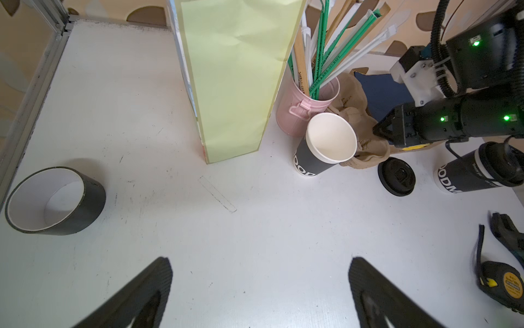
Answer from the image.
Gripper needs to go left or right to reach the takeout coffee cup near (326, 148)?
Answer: right
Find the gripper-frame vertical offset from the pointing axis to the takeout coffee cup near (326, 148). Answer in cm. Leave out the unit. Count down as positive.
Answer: 2.3
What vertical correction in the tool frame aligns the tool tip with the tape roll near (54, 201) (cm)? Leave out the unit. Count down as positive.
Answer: 9.1
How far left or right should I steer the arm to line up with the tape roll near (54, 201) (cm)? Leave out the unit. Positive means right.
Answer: -32.5
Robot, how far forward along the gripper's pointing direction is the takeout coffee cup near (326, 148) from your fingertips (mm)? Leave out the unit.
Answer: 214
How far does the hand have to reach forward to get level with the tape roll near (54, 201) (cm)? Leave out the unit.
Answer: 17.6
